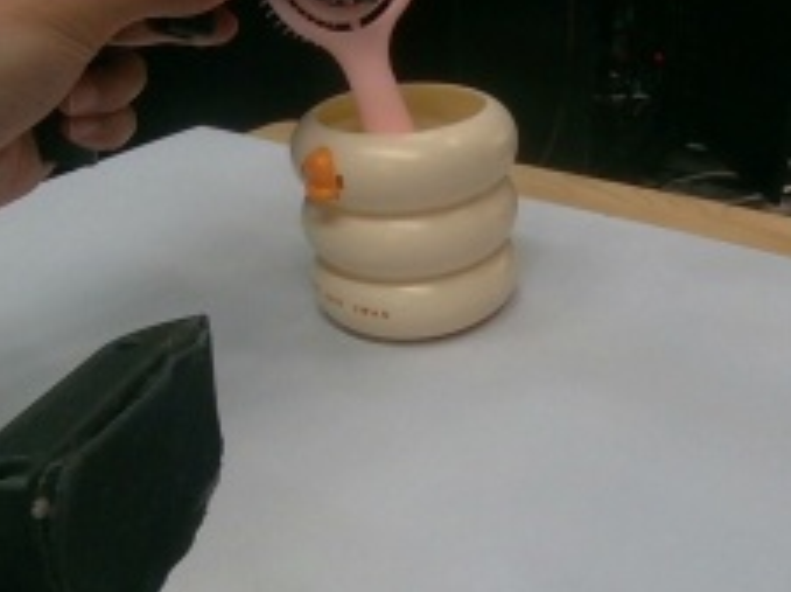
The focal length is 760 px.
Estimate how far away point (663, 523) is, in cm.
25.4
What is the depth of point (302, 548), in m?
0.255
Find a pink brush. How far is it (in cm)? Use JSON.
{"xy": [344, 26], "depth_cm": 32.7}
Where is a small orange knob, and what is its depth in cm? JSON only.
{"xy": [316, 169], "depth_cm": 31.6}
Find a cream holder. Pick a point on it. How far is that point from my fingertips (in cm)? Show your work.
Where the fingertips would meet: at (513, 362), depth ≈ 11.2 cm
Cream holder: at (411, 194), depth ≈ 31.4 cm
Forward = object depth - fingertip depth = 31.4 - 11.2 = 20.2 cm
Right of the fingertips ≈ -2.6 cm
Down from the fingertips ≈ -5.8 cm
Total distance = √(forward² + right² + down²) = √(20.2² + (-2.6)² + (-5.8)²) = 21.2 cm
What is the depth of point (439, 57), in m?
1.632
